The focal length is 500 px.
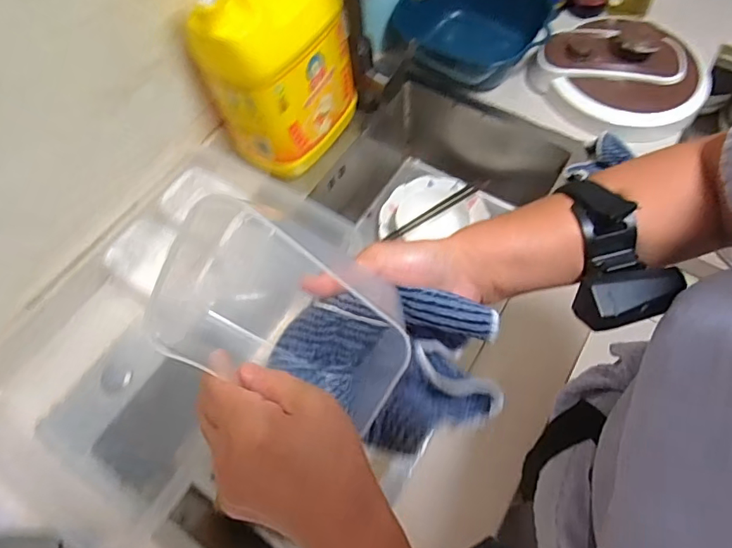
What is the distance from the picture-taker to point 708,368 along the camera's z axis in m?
0.242

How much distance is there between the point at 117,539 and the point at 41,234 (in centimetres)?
34.1

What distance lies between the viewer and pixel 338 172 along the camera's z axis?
812 mm

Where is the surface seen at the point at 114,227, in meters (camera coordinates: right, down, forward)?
(-0.322, -0.063, 0.661)

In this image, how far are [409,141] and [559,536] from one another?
29.19 inches

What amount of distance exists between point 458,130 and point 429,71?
13.5cm

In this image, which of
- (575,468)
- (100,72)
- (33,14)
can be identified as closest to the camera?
(575,468)

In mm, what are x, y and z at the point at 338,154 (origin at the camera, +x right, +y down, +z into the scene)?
(-42, -197, 800)

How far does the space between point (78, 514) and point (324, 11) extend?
0.639m

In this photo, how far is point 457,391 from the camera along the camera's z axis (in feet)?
0.994

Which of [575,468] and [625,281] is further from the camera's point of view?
[575,468]

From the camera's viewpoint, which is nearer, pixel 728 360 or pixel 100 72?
pixel 728 360

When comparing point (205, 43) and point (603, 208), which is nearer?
point (603, 208)

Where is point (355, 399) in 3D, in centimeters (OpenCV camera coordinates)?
(-0.5, 8.0, 32.9)

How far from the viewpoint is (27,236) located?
572 mm

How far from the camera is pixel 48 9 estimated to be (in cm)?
48.8

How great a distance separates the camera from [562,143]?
2.477ft

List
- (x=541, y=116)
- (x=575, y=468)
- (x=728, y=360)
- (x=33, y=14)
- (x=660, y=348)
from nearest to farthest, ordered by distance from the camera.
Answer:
(x=728, y=360)
(x=660, y=348)
(x=575, y=468)
(x=33, y=14)
(x=541, y=116)

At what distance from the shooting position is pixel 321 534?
263mm

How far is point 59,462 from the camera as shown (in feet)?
1.982

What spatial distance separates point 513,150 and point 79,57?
2.366 ft

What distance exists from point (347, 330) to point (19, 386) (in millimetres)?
536

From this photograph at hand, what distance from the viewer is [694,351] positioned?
25.7 cm
